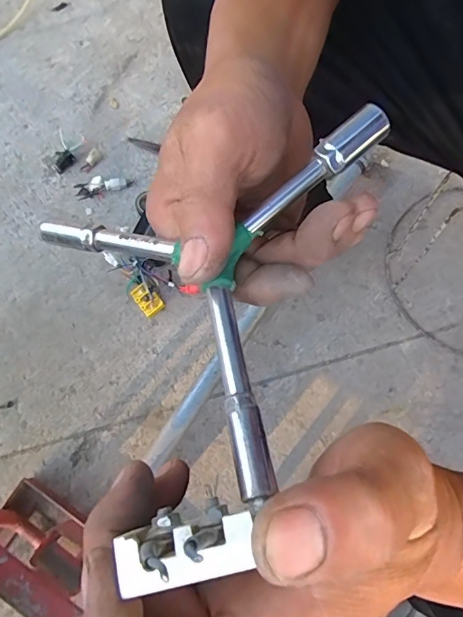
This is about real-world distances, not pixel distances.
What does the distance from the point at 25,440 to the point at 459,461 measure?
66.6 cm

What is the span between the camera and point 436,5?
0.330m

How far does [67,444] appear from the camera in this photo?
684 millimetres

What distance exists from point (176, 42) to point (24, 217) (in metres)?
0.543

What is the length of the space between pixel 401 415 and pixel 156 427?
1.258 feet

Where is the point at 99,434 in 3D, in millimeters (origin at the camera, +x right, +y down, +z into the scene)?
(-206, 197, 688)

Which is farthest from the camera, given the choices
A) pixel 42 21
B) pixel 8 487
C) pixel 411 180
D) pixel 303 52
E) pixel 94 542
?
pixel 42 21

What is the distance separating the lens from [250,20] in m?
0.211

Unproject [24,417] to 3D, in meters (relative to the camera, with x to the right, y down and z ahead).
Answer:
(-0.327, 0.171, 0.696)

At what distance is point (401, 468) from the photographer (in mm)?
125

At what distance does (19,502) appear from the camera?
64.7cm

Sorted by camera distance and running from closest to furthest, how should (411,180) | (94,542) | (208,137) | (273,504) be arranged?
(273,504), (94,542), (208,137), (411,180)

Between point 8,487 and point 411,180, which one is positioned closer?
point 8,487

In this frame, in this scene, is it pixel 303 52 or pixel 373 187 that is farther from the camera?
pixel 373 187

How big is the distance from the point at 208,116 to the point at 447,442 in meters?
0.671

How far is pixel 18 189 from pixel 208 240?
31.07 inches

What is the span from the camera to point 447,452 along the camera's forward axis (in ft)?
2.214

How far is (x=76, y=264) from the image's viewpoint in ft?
2.547

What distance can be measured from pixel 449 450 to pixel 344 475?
66.1 cm

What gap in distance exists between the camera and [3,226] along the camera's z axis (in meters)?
0.803

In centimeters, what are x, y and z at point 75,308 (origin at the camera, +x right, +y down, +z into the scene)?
(-26.1, 0.1, 74.0)

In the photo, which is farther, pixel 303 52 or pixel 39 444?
pixel 39 444

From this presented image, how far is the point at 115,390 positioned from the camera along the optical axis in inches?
27.90
